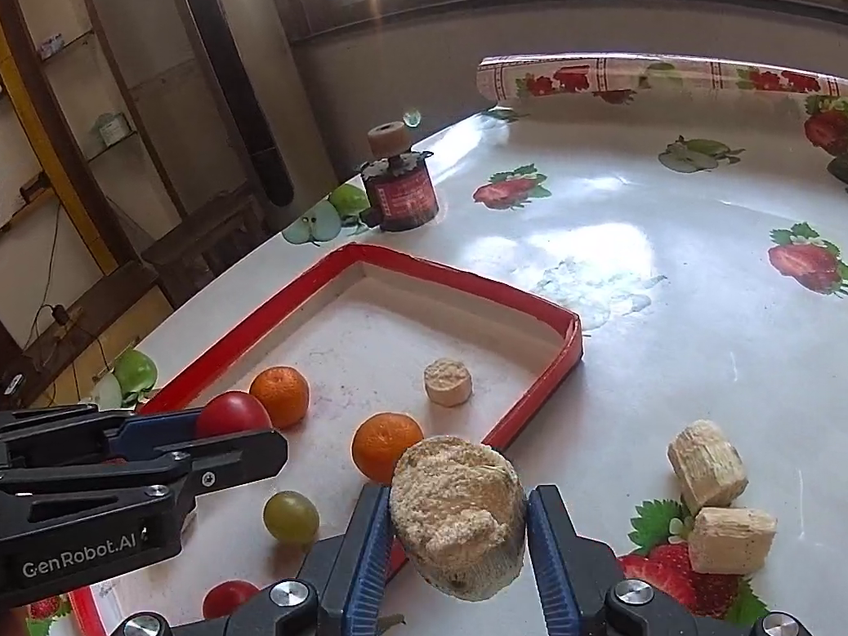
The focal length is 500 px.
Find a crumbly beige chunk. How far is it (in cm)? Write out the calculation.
Location: (457, 513)
Opposite edges: (391, 519), (524, 519)
Apparent size = 524 - 391 = 133 px
Real size: about 3.1 cm
Depth = focal length * real size / apparent size = 500 * 3.1 / 133 = 11.7 cm
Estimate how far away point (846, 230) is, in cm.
30.1
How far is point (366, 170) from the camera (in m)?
0.42
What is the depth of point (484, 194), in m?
0.44
